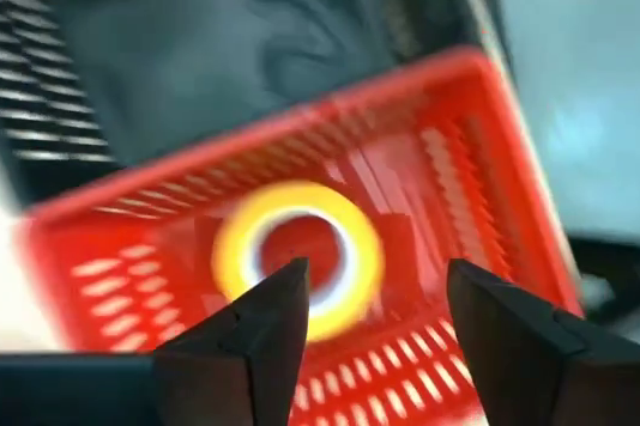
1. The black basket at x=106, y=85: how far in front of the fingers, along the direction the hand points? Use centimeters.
7.0
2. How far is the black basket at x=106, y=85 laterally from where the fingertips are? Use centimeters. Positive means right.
-10.9
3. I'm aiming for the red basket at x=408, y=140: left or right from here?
right
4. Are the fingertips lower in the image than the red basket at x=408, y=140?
yes
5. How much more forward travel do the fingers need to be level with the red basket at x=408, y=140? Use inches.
2.6
